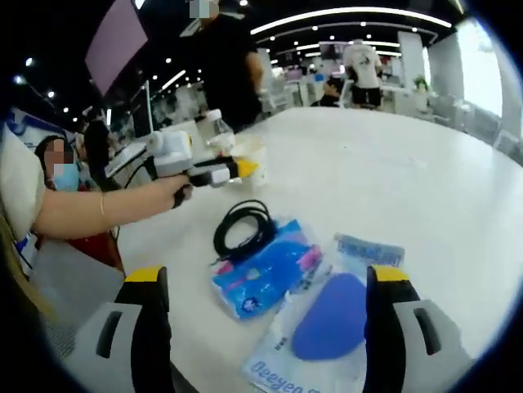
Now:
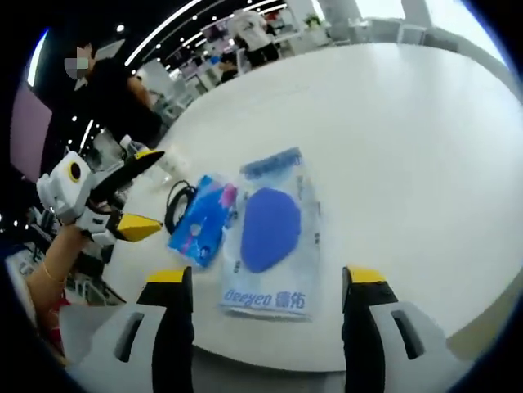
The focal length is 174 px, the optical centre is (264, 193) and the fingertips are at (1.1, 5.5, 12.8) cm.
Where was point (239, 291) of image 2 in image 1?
[270, 368]
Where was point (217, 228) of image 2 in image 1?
[280, 289]
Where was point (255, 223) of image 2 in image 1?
[326, 307]
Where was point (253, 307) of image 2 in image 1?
[278, 392]
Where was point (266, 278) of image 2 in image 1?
[304, 369]
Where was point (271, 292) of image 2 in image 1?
[303, 386]
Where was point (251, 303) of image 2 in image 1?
[279, 388]
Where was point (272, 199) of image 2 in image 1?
[354, 290]
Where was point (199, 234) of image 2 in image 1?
[254, 280]
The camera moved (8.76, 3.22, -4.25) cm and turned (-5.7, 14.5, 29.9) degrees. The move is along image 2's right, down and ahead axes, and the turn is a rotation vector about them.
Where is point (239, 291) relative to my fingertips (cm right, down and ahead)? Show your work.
In image 1: (270, 368)
Lens distortion: too large to triangulate
Estimated depth ≈ 17.0 cm
Right of the camera ≈ -2.8 cm
Down from the camera ≈ 10.9 cm
From the fingertips = (right, down, depth) − fingertips = (-2.8, 10.9, 17.0) − (1.1, 5.5, 12.8) = (-3.9, 5.4, 4.2) cm
Between the fingers? no
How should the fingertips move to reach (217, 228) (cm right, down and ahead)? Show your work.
In image 1: (280, 289)
Lens distortion: too large to triangulate
Estimated depth ≈ 23.7 cm
Right of the camera ≈ -6.7 cm
Down from the camera ≈ 5.0 cm
From the fingertips = (right, down, depth) − fingertips = (-6.7, 5.0, 23.7) − (1.1, 5.5, 12.8) = (-7.8, -0.5, 10.9) cm
Between the fingers? no
